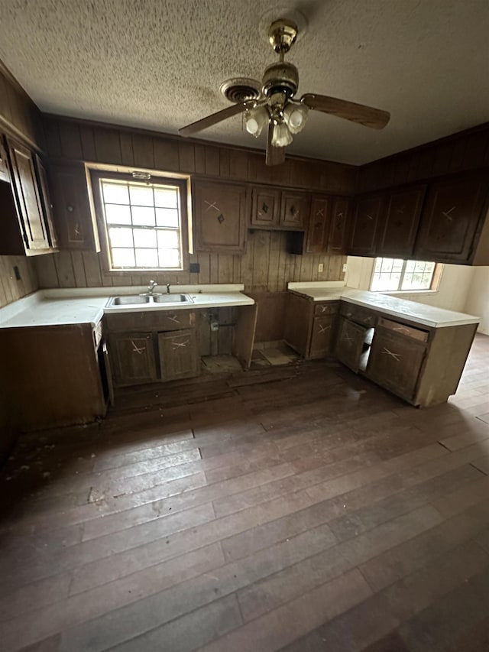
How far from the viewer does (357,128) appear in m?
2.36

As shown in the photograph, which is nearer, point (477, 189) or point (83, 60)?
point (83, 60)

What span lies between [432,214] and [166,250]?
2848 mm

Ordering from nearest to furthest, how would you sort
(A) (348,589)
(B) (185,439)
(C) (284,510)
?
(A) (348,589) → (C) (284,510) → (B) (185,439)

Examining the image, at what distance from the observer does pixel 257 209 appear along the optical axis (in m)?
3.07

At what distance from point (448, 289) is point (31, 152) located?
6578 millimetres

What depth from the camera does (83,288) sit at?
2803 mm

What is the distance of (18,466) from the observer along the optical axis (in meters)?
1.80

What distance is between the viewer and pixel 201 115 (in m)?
2.22

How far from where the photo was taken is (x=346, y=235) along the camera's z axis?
3627mm

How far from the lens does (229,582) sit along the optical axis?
1232 mm

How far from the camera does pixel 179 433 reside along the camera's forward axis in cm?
216

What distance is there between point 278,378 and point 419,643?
2130 mm

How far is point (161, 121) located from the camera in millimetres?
2340

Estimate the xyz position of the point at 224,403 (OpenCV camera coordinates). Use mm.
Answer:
(-195, 750, 2559)

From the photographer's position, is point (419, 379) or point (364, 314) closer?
point (419, 379)

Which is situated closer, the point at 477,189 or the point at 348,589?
the point at 348,589

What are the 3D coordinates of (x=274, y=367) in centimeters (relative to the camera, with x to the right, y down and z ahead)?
(38, 52, 333)

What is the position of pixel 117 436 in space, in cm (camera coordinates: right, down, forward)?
(-101, 88, 211)

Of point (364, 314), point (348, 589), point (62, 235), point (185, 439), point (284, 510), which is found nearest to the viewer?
point (348, 589)

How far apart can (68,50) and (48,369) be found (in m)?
2.02

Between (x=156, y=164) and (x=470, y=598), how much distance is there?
3695 mm

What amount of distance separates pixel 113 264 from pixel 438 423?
141 inches
